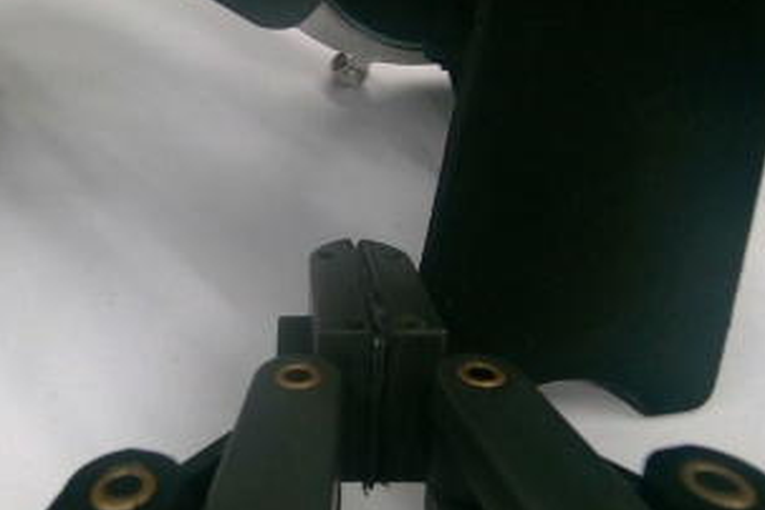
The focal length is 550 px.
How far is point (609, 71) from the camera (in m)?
0.100
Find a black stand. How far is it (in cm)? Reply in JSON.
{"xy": [609, 165], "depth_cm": 10.4}
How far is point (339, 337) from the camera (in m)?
0.076
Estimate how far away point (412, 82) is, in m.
0.178
